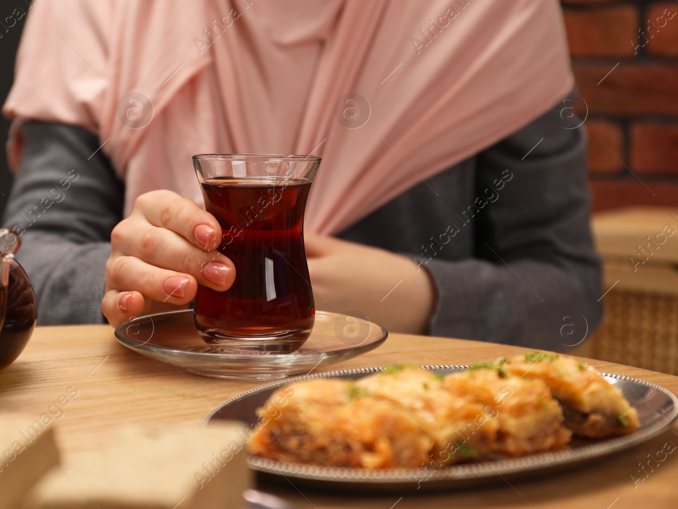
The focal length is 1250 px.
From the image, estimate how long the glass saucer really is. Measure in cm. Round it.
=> 14 cm
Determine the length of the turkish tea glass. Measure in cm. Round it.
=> 10 cm
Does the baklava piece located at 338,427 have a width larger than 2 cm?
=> yes
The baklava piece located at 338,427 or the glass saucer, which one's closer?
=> the baklava piece
